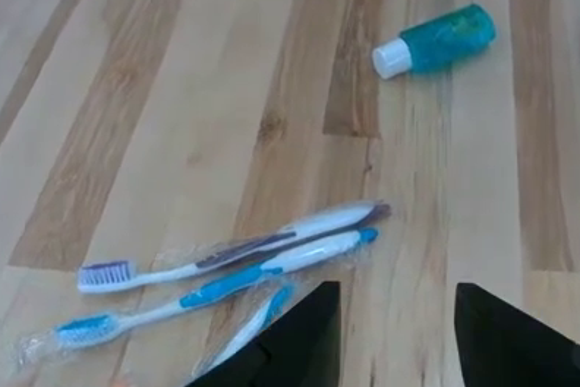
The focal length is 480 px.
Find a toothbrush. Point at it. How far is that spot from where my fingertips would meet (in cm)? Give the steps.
Where the fingertips would meet: at (398, 300), depth ≈ 10.9 cm
Toothbrush: at (91, 330), depth ≈ 25.3 cm
Forward = object depth - fingertip depth = 25.3 - 10.9 = 14.4 cm
Right of the fingertips ≈ -15.1 cm
Down from the fingertips ≈ 4.1 cm
Distance = √(forward² + right² + down²) = √(14.4² + (-15.1)² + 4.1²) = 21.3 cm
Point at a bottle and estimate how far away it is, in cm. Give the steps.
Pixel: (456, 35)
Opposite edges: (376, 67), (492, 22)
Size in the image = √((492 - 376)² + (67 - 22)²) = 124 px
Physical size ≈ 9.3 cm
Depth = focal length · physical size / size in the image = 480 · 9.3 / 124 = 36.0 cm
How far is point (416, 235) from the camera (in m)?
0.291
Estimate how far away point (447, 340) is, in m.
0.262
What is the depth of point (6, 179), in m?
0.314
